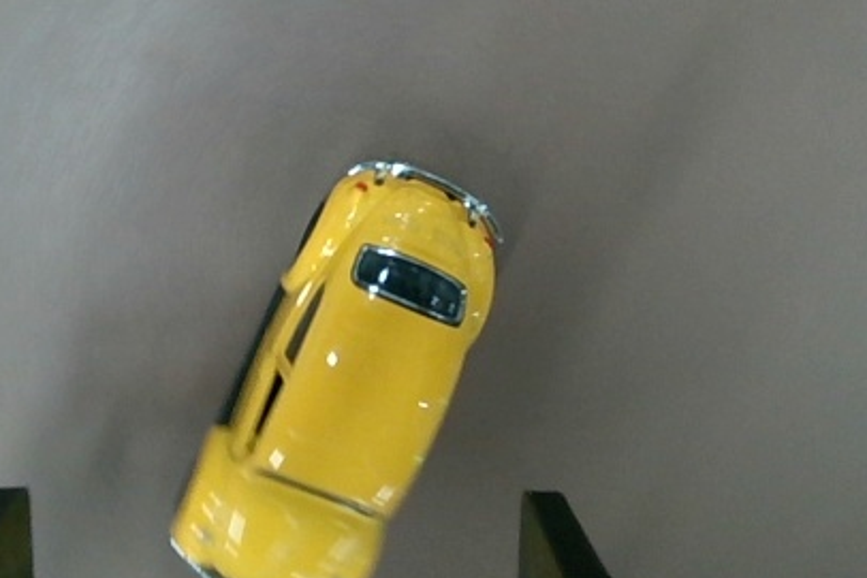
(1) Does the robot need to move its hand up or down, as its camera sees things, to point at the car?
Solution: up
